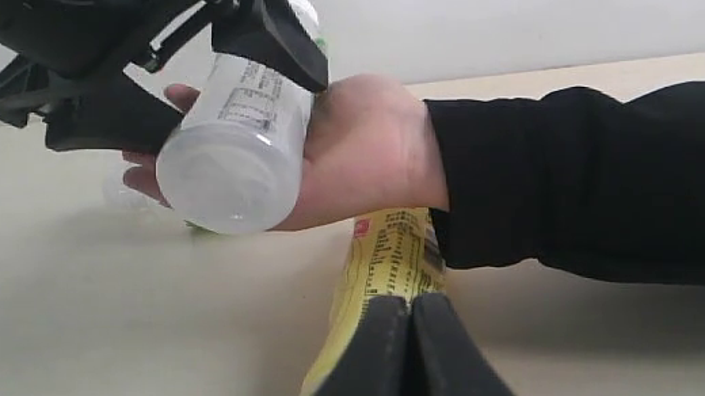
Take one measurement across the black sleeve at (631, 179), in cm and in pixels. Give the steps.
Real size ≈ 8.2 cm
Endpoints: (631, 102), (631, 281)
Apparent size = 281 - 102 = 179 px
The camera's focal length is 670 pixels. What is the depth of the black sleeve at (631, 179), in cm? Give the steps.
Distance = focal length · real size / apparent size = 670 · 8.2 / 179 = 30.7 cm
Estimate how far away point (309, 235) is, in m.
0.483
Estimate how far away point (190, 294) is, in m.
0.441
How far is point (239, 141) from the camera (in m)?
0.247
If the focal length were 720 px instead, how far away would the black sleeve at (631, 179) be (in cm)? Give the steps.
Distance = focal length · real size / apparent size = 720 · 8.2 / 179 = 33.0 cm
